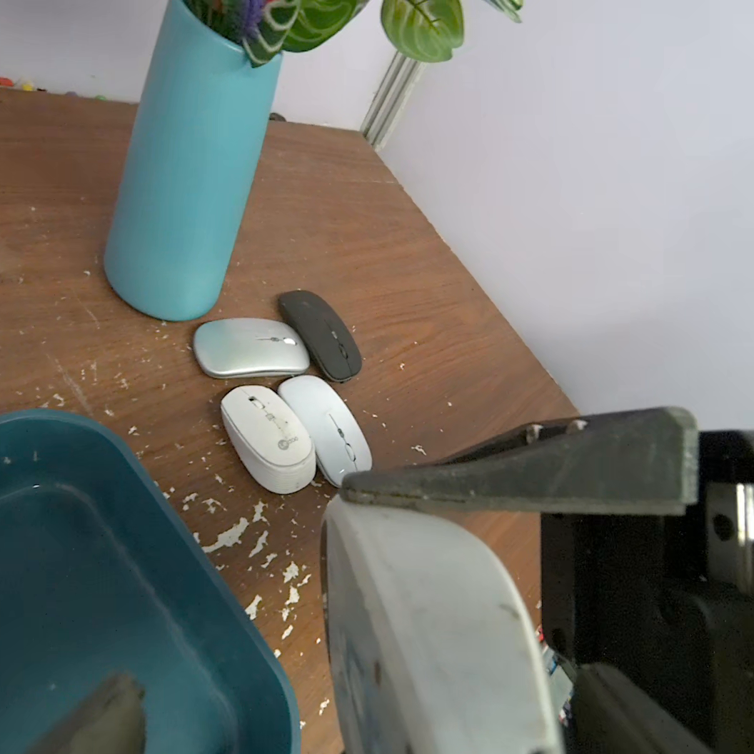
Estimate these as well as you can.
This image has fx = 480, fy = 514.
The black mouse located at [320, 333] is fixed. To meet it, should the vase go farther from the camera or closer to the camera? Reply with one of those two words. farther
Looking at this photo, which direction (right or left) should the gripper shift to line up with the black mouse located at [320, 333]? left
Please state whether the vase is down or up from the black mouse located at [320, 333] in the image frame. up
From the viewpoint of the camera, is the vase to the right or left of the black mouse located at [320, 333]? left
Straight-line from the fingertips, is the silver mouse located at [252, 348] at most 700 millimeters away? yep
